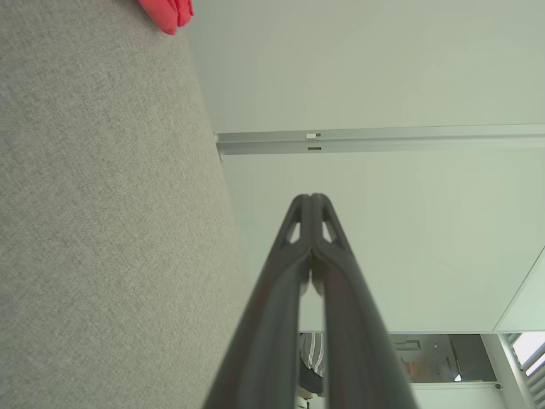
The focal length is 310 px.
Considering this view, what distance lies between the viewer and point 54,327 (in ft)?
0.55

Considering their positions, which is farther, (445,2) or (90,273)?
(445,2)

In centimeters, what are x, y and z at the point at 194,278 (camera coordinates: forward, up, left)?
(32.7, -7.5, 7.9)

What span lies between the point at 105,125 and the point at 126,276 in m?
0.10

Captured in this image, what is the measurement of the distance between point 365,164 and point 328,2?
0.34 meters

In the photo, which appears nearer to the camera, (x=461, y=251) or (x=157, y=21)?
(x=157, y=21)

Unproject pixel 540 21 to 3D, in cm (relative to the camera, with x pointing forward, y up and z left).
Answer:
(42.7, 29.7, -43.6)

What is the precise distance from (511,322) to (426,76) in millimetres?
931

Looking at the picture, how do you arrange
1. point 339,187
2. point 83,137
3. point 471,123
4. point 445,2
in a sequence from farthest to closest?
point 339,187 > point 471,123 > point 445,2 > point 83,137

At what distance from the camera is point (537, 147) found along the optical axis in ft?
1.87

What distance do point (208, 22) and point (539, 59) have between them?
59.0 cm

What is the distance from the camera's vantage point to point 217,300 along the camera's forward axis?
38.2 cm

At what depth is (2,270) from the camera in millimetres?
140

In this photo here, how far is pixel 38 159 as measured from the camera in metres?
0.15

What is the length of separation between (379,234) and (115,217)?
0.71m

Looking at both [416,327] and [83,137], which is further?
[416,327]

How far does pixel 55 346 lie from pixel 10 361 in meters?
0.02

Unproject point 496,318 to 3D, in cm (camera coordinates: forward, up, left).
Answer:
(95.4, -38.3, -74.2)

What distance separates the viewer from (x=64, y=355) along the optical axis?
0.17 m

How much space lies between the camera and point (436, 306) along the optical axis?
37.32 inches

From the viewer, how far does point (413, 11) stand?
18.60 inches

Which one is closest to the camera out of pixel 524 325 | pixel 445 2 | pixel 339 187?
pixel 445 2

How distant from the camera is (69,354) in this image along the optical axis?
0.578ft
